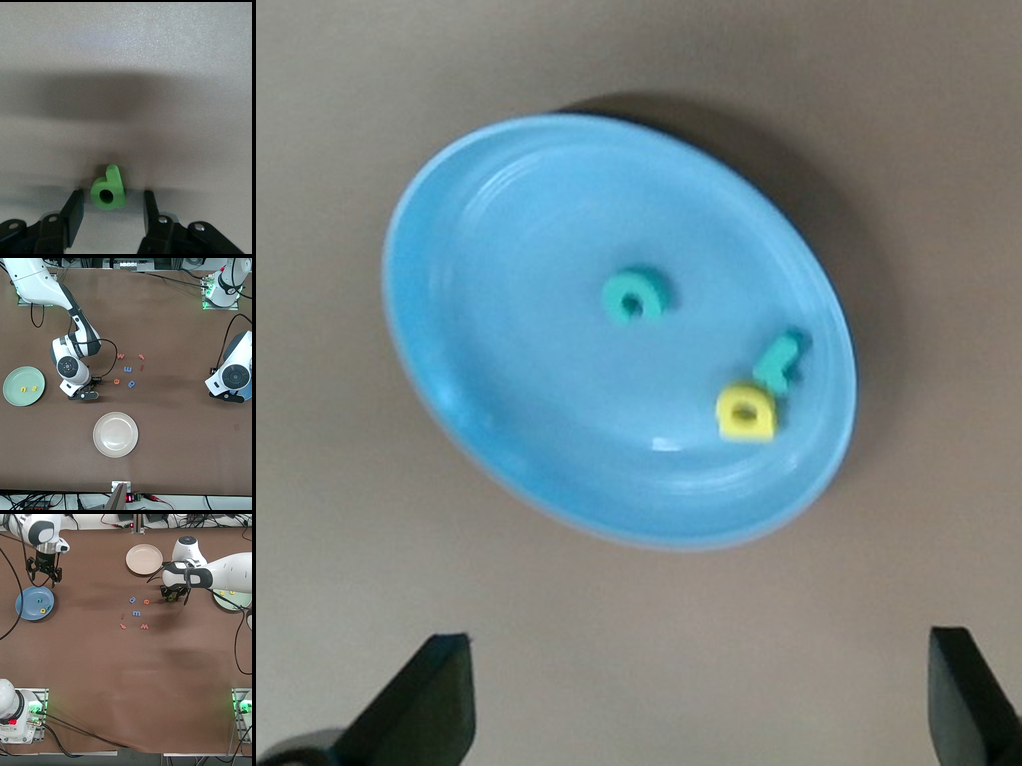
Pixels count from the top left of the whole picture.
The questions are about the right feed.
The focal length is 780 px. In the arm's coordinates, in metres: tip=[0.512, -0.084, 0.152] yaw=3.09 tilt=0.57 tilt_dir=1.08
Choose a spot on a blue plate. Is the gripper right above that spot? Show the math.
Blue plate: at (510, 267)
Spot straight below the gripper: (828, 312)
Gap right in the picture ≈ -0.134 m
Gap up in the picture ≈ -0.003 m
Picture right, in the arm's axes = (cos(yaw), sin(yaw)) = (cos(3.09), sin(3.09)) = (-0.999, 0.052)
Picture up, in the arm's axes = (-sin(yaw), cos(yaw)) = (-0.052, -0.999)
Move = gap right × picture right + gap up × picture up = -0.134 × (-0.999, 0.052) + (-0.003) × (-0.052, -0.999) = (0.134, -0.004) m
New position = tip + move = (0.512, -0.084) + (0.134, -0.004) = (0.646, -0.088) m
Length of the move = √(0.134² + (-0.004)²) = 0.134 m
Lined up (within 0.02 m)? 0.134 ≥ 0.02, so no
